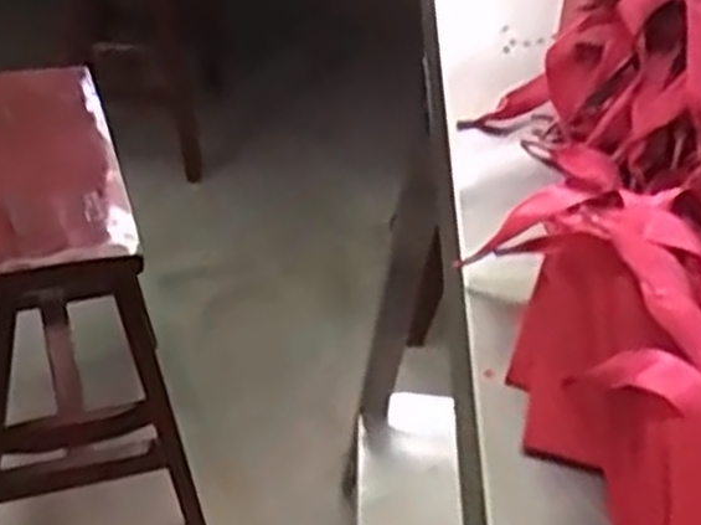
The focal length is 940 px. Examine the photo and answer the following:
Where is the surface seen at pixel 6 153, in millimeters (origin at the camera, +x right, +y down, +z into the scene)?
(-408, -129, 1081)

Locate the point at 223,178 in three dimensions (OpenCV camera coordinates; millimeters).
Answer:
(-288, -191, 2112)

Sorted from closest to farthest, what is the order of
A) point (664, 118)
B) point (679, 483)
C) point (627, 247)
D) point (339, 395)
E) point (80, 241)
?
1. point (679, 483)
2. point (627, 247)
3. point (664, 118)
4. point (80, 241)
5. point (339, 395)

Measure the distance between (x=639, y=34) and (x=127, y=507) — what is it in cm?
91.2

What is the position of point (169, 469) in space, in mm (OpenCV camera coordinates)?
(-237, 270, 1219)

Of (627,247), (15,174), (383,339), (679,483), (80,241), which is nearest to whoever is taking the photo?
(679,483)

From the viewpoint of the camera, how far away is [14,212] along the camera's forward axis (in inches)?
39.60

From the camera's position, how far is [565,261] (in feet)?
1.59

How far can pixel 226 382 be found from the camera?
1.60 metres

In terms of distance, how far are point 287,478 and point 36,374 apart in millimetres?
418

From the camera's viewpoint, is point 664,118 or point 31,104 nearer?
point 664,118

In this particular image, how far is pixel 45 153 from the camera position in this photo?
1093mm

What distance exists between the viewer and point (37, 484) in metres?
1.14

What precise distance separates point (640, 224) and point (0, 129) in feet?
2.79

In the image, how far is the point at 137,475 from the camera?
47.67 inches

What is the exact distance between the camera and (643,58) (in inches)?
24.20

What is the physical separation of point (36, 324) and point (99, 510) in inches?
12.49

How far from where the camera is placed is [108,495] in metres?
1.22

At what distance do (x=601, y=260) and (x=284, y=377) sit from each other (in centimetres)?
126.2

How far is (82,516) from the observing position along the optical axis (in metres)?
1.22

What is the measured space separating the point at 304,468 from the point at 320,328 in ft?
1.26

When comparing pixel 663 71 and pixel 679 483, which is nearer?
pixel 679 483

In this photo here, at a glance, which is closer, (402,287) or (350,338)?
(402,287)
